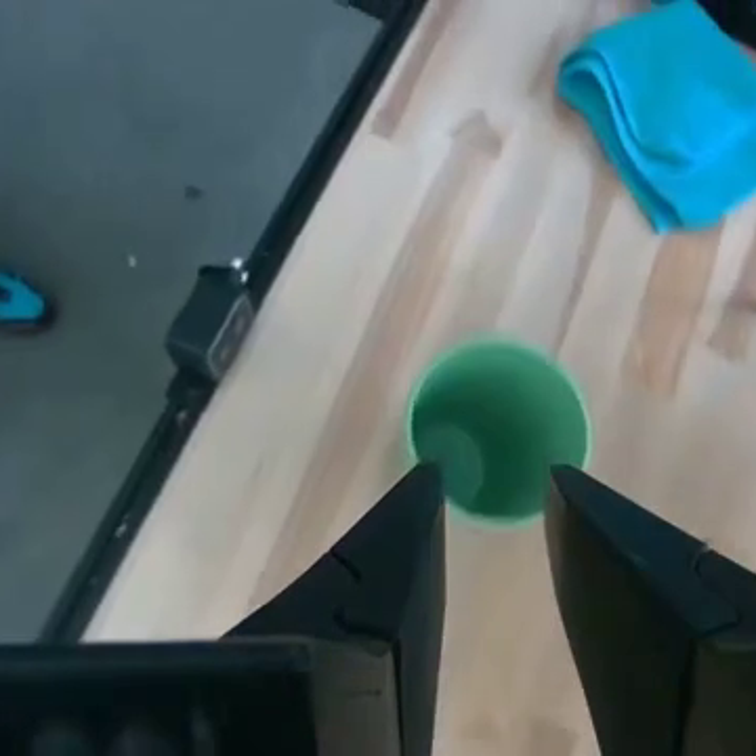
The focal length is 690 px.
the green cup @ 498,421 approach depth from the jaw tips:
26 centimeters
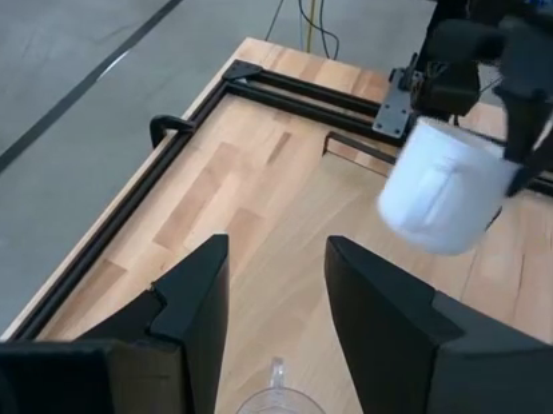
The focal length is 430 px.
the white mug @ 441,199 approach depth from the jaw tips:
21 centimeters
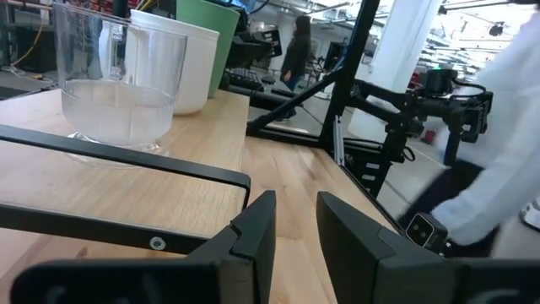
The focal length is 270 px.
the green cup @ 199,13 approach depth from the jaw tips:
33 centimeters
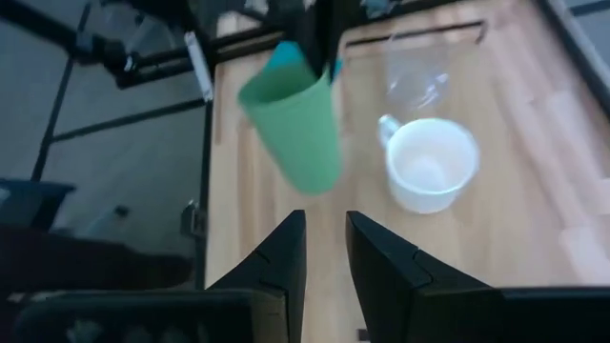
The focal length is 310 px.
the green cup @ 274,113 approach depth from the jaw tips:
15 centimeters
